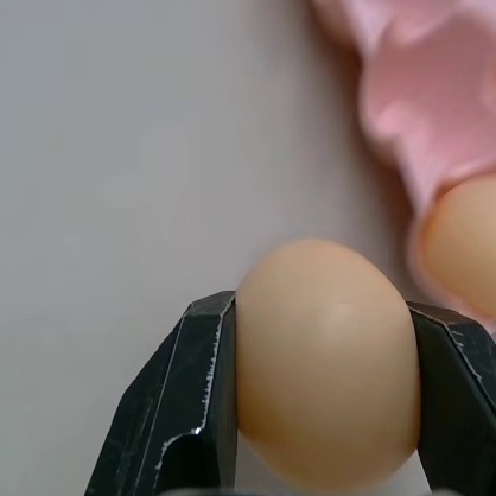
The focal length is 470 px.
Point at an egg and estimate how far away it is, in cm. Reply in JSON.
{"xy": [326, 362], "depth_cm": 7.9}
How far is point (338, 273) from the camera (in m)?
0.09
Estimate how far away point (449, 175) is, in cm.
13.7
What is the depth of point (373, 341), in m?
0.08
